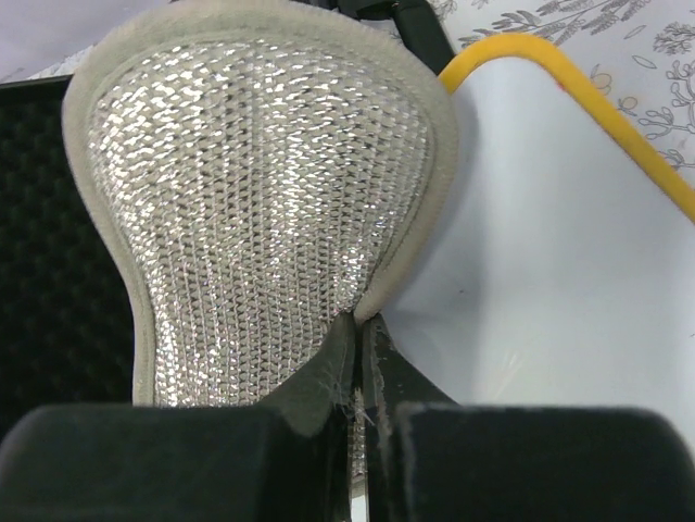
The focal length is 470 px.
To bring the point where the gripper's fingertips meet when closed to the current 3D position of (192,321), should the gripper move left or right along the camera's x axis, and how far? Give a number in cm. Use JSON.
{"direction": "left", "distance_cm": 4.9}

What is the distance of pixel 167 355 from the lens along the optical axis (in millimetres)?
142

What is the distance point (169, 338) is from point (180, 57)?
0.255ft

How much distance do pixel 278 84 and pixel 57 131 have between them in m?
0.399

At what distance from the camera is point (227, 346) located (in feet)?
0.461

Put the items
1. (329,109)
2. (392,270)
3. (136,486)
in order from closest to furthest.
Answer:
1. (136,486)
2. (329,109)
3. (392,270)

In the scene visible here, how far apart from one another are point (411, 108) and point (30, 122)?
433mm

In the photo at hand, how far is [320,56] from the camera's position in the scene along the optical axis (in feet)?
0.341

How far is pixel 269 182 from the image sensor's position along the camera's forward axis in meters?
0.119

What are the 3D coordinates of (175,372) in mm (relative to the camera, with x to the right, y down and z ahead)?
(-53, 34, 145)

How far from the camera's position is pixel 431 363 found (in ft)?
0.557

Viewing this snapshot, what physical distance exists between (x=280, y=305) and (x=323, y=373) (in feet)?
0.142

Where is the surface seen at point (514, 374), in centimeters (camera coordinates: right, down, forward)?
(6.3, 4.3, 17.4)

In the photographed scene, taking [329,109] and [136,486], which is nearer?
[136,486]

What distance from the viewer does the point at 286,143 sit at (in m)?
0.114

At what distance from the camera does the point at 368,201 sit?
12.2 cm

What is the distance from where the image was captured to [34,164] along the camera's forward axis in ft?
1.337

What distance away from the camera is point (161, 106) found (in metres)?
0.107

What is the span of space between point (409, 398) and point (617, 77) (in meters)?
0.254

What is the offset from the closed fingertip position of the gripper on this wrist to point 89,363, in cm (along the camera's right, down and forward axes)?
(-19.9, 5.8, 20.9)

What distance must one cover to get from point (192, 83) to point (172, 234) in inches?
1.54

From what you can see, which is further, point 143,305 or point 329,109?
point 143,305

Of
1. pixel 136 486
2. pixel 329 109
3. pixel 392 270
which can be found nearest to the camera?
pixel 136 486

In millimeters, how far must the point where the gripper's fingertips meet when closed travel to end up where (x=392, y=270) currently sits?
27

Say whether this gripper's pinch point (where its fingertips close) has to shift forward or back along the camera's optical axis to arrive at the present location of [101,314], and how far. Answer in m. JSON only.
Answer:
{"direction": "forward", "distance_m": 0.221}

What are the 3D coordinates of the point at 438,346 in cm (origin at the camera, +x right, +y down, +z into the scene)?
(3.3, 3.1, 16.9)
